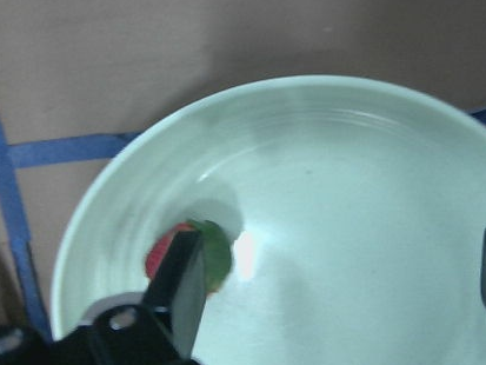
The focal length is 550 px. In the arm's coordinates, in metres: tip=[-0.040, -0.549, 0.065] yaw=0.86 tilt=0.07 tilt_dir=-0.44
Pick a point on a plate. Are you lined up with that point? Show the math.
Plate: at (355, 191)
Going straight down, the gripper lands at: (333, 176)
Error right in the picture ≈ 0.009 m
Error up in the picture ≈ -0.007 m
Picture right, in the arm's axes = (cos(yaw), sin(yaw)) = (cos(0.86), sin(0.86)) = (0.652, 0.758)
Picture up, in the arm's axes = (-sin(yaw), cos(yaw)) = (-0.758, 0.652)
Move = error right · picture right + error up · picture up = 0.009 · (0.652, 0.758) + (-0.007) · (-0.758, 0.652) = (0.011, 0.002) m
Target = tip + move = (-0.040, -0.549) + (0.011, 0.002) = (-0.029, -0.547) m
Distance to move = √(0.011² + 0.002²) = 0.011 m
Lined up (within 0.02 m)? 0.011 < 0.02, so yes
